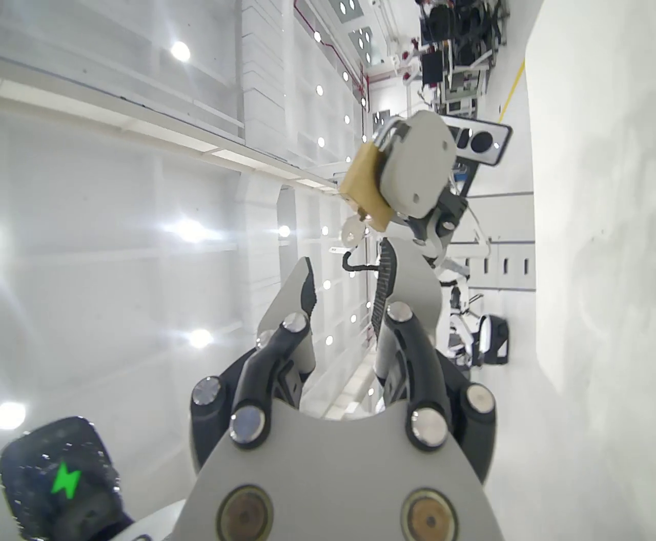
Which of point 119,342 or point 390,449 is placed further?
point 119,342

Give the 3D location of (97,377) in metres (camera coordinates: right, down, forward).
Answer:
(-2.769, 1.391, 2.567)

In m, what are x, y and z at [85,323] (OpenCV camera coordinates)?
(-2.790, 0.729, 2.477)

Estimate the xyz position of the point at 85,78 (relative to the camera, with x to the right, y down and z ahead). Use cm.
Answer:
(-261.3, -186.3, 221.3)

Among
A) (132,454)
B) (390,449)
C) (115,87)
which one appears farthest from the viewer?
(132,454)

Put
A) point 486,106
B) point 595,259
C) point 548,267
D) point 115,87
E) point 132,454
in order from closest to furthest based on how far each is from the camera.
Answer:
point 595,259, point 548,267, point 115,87, point 132,454, point 486,106

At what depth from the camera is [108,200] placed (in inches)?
101.46

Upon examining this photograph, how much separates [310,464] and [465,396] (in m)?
0.045

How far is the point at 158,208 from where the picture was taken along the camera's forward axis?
2922 millimetres

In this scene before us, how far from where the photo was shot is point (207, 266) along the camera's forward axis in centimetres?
343.4

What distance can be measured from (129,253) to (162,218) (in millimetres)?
563

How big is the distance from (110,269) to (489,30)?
5509mm

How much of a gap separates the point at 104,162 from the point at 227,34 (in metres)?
2.658

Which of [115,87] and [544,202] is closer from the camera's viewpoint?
[544,202]

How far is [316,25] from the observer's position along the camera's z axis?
4771 millimetres

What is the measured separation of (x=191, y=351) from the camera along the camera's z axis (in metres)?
3.268

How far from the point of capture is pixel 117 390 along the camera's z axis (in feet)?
8.947

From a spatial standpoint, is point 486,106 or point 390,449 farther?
point 486,106

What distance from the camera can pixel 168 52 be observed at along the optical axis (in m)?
2.832

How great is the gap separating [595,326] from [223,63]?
478.5 cm

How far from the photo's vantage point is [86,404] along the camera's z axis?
8.090 feet

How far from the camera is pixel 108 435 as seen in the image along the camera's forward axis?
262.3 cm

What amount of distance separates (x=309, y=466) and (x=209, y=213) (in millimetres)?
3882
